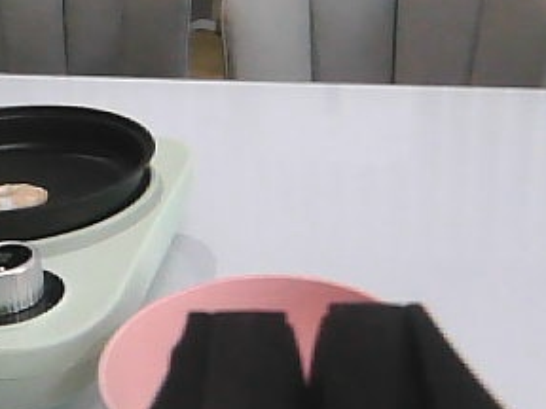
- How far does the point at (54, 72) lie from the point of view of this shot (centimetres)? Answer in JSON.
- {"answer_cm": 183.0}
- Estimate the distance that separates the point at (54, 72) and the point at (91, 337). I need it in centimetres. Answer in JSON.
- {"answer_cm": 150.1}
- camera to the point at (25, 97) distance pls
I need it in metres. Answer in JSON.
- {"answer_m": 0.877}
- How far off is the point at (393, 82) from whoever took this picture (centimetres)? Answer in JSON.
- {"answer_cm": 136.1}
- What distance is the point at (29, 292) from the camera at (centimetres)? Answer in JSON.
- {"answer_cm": 41.3}
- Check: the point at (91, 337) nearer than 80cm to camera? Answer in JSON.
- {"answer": true}
